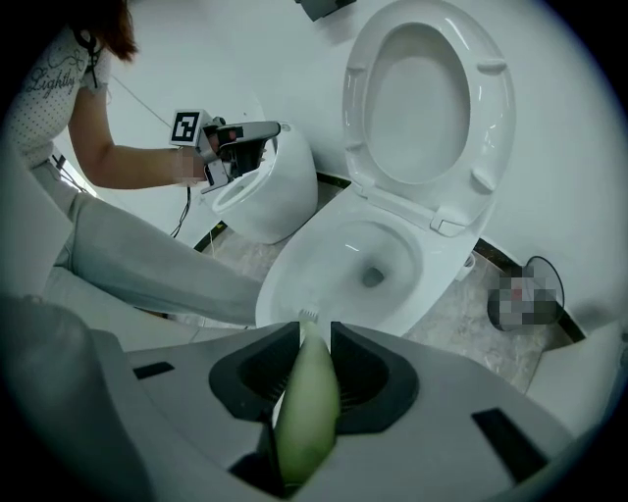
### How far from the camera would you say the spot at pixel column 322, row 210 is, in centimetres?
It's about 42.6 centimetres away.

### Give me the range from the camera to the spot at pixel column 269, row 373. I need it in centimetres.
Roughly 6.9 centimetres.

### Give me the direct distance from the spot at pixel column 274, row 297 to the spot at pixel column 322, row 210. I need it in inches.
Estimated: 10.8 inches.

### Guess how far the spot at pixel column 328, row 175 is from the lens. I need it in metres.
I'd estimate 1.086 metres.

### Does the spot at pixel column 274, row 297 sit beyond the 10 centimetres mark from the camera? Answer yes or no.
yes

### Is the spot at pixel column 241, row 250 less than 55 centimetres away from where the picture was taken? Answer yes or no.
no

